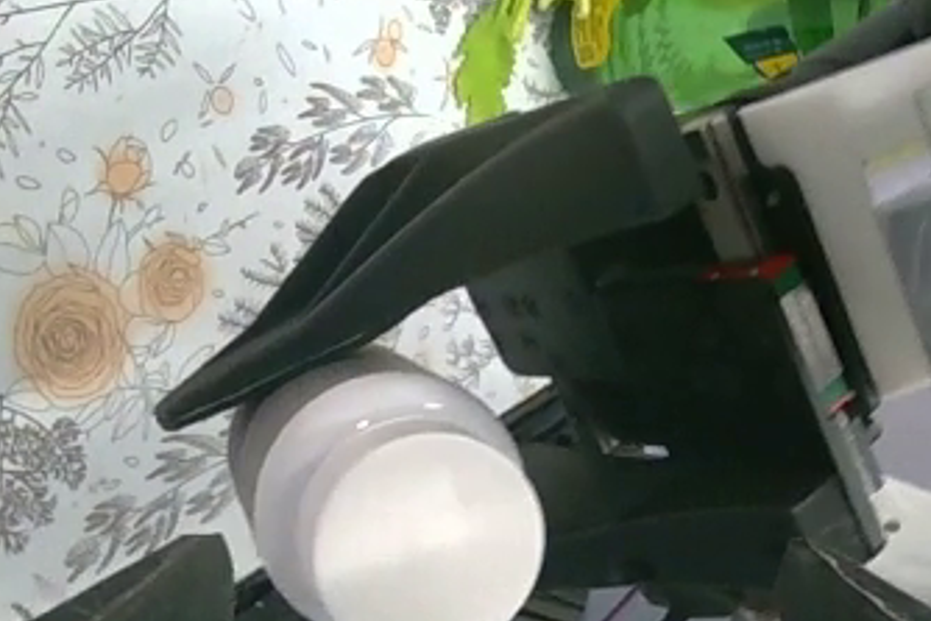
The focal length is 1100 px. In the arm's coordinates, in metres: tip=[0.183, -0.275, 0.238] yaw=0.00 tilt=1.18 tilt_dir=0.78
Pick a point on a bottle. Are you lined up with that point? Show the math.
Bottle: pixel (388, 499)
Where the gripper would land if it went straight down: (306, 530)
Offset right in the picture ~ 0.011 m
Offset up in the picture ~ 0.004 m
Picture right, in the arm's axes = (cos(yaw), sin(yaw)) = (cos(0.00), sin(0.00)) = (1.000, 0.000)
Picture up, in the arm's axes = (-sin(yaw), cos(yaw)) = (0.000, 1.000)
Move = offset right * picture right + offset up * picture up = 0.011 * (1.000, 0.000) + 0.004 * (0.000, 1.000) = (0.011, 0.004) m
Target = tip + move = (0.183, -0.275) + (0.011, 0.004) = (0.194, -0.271) m
Distance to move = sqrt(0.011**2 + 0.004**2) = 0.012 m
Lined up (within 0.02 m)? 0.012 < 0.02, so yes
